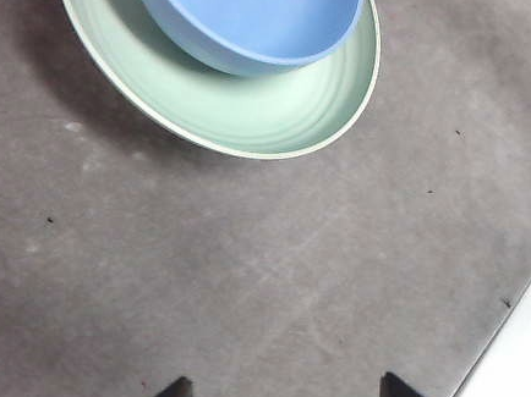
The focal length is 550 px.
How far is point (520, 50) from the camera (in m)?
0.590
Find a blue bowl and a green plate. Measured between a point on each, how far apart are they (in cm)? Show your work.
Blue bowl: at (248, 15), depth ≈ 38.5 cm
Green plate: at (244, 104), depth ≈ 38.6 cm
Difference across the image ≈ 6.1 cm
Depth difference = 38.6 - 38.5 = 0.1 cm
Total distance = √(difference across the image² + depth difference²) = √(6.1² + 0.1²) = 6.1 cm
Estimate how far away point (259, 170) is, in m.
0.394
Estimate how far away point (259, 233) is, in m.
0.374
